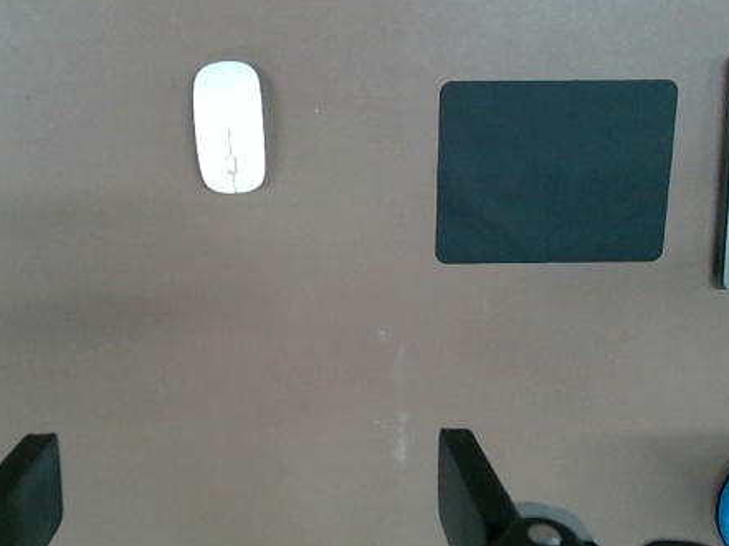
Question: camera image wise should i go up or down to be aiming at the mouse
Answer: Up from the camera's view.

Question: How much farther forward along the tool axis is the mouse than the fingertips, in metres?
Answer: That'd be 0.390m.

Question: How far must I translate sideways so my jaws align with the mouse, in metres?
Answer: Maybe 0.046m left.

